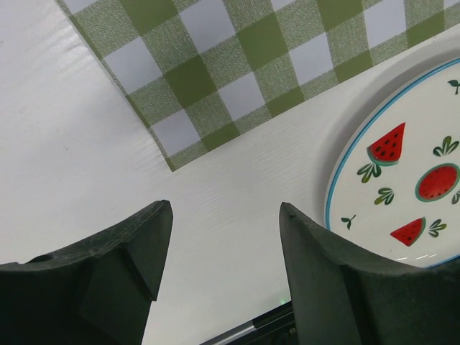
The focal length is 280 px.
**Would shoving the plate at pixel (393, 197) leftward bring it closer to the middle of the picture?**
yes

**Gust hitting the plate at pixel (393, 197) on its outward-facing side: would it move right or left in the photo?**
left

